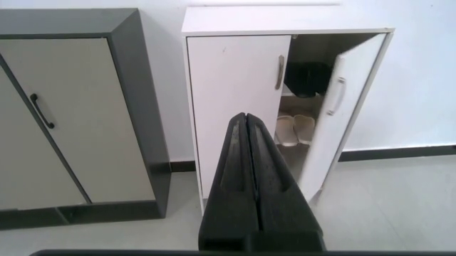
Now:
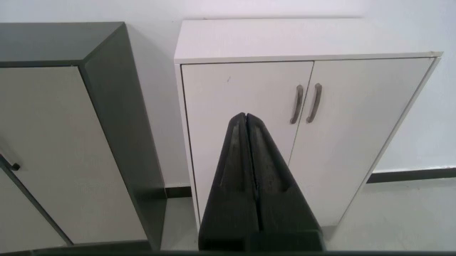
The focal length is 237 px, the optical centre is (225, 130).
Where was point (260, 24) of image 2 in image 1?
[252, 10]
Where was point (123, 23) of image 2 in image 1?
[137, 9]
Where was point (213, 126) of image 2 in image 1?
[212, 91]
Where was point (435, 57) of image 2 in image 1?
[388, 33]
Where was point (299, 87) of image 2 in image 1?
[281, 57]
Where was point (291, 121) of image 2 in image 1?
[276, 88]
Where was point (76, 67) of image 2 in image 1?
[105, 39]
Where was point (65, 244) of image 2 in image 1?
[85, 202]
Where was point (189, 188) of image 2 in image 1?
[193, 162]
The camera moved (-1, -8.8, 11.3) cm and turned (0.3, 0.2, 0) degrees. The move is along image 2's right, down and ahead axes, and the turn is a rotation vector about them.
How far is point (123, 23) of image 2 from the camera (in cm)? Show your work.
Match in image 1: (137, 9)
Lens distortion: small
Corrected for the turn = (137, 9) rotated by (-0.3, -0.2, 0) degrees = (136, 10)
Shift in x = 136 - 123 = 13 px
Pixels from centre = 136 - 225 = -89 px
Depth = (focal length * move right - pixels from centre * move ahead) / shift = (237 * (-1) - (-89) * 11.3) / 13 = (-237 - (-1005.7)) / 13 = 768.7 / 13 = 59.1 cm
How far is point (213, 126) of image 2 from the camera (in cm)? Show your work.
Match in image 1: (212, 91)
Lens distortion: small
Corrected for the turn = (212, 91) rotated by (-0.3, -0.2, 0) degrees = (211, 92)
Shift in y = 92 - 126 = -34 px
Pixels from centre = 92 - 130 = -38 px
Depth = (focal length * move down - pixels from centre * move ahead) / shift = (237 * (-8.8) - (-38) * 11.3) / (-34) = (-2085.6 - (-429.4)) / (-34) = -1656.2 / (-34) = 48.7 cm
